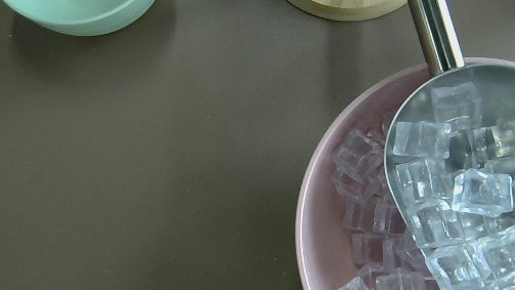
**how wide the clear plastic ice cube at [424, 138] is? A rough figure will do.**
0.02 metres

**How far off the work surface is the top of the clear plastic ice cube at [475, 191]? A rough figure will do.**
0.09 metres

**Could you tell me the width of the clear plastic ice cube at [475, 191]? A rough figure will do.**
0.02 metres

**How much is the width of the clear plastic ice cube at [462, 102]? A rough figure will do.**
0.02 metres

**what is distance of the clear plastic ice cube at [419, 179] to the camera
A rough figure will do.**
0.26 metres

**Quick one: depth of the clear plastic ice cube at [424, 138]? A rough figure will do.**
0.26 metres

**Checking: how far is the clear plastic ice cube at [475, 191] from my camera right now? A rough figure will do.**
0.25 metres

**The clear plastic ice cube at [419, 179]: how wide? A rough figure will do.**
0.03 metres

